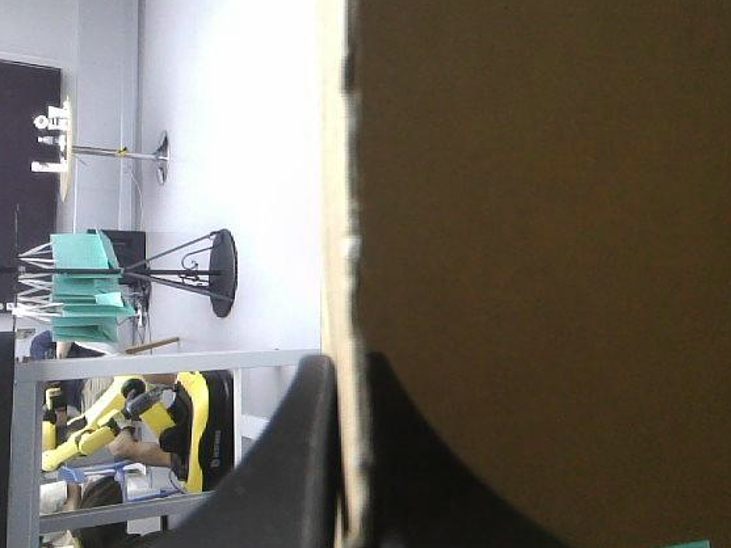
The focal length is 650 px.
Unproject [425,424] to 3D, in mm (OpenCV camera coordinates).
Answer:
(8, 21, 93)

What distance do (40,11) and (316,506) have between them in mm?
4270

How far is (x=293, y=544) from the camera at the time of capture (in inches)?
2.55

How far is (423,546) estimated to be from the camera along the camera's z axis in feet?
0.212

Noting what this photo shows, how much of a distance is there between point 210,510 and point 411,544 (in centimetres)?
2.2

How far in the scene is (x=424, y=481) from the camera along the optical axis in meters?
0.078

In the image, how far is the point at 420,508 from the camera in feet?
0.238

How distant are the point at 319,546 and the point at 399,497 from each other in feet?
0.040

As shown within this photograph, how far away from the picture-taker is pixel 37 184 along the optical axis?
3526 millimetres

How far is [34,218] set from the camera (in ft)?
11.555

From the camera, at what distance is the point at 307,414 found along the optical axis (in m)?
0.094

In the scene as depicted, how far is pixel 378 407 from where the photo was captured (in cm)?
9.7

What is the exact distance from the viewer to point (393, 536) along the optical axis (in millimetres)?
67

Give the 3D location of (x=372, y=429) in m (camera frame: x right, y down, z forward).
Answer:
(0.001, 0.021, 0.091)

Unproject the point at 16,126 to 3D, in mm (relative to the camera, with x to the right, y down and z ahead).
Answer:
(-1915, -812, 3479)
